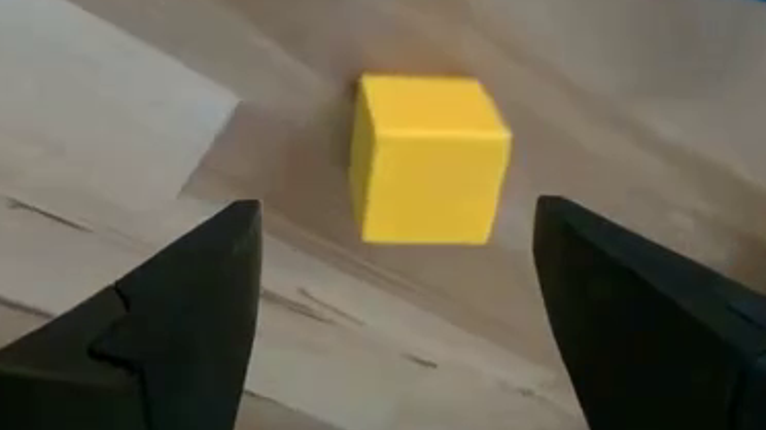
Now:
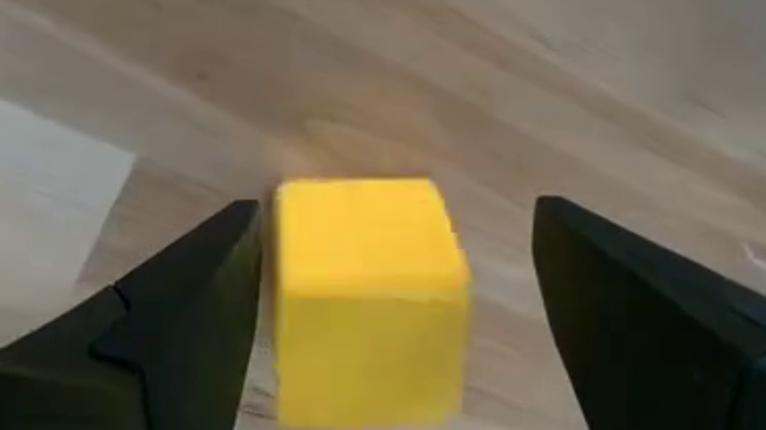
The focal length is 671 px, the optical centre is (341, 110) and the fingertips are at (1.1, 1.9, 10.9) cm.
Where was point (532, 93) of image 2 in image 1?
[528, 79]
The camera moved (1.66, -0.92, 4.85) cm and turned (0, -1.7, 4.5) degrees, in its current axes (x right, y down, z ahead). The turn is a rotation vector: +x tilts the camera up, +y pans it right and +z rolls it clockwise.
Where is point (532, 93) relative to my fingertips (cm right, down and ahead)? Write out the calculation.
Match in image 1: (528, 79)
Lens distortion: small
With the camera's turn undone = (528, 79) rotated by (0, 1.7, -4.5) degrees = (547, 63)
Shift in y = 63 - 93 = -30 px
Pixels from centre = 63 - 110 = -47 px
Depth = (focal length · move down - pixels from centre · move ahead) / shift = (671 · (-0.92) - (-47) · 4.85) / (-30) = (-617.32 - (-227.95)) / (-30) = -389.37 / (-30) = 13.0 cm
Right of the camera = (x - centre x) · depth / focal length = (532 - 341) · 13.0 / 671 = 3.7 cm
Down from the camera = (y - centre y) · depth / focal length = (93 - 110) · 13.0 / 671 = -0.3 cm
Offset = (right, down, depth) - fingertips = (3.7, -0.3, 13.0) - (1.1, 1.9, 10.9) = (2.6, -2.2, 2.1) cm
Between the fingers? no
